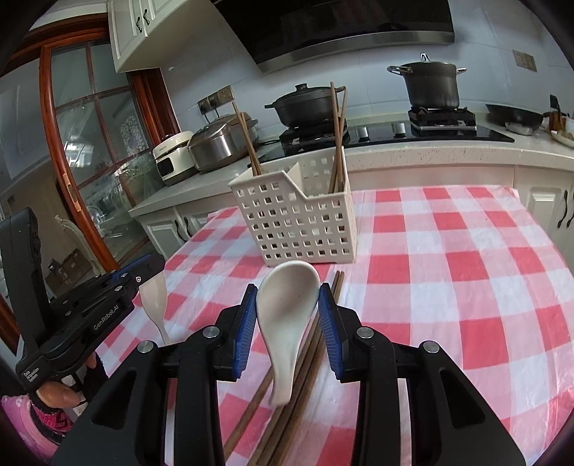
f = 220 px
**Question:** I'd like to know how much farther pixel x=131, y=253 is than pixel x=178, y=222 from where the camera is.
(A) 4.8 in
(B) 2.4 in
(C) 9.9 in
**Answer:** C

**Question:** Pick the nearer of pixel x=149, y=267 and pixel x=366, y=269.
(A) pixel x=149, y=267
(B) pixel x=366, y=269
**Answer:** A

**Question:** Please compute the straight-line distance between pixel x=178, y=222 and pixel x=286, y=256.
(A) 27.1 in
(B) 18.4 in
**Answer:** A

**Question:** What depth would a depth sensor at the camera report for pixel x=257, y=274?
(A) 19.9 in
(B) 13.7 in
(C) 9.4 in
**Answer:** B

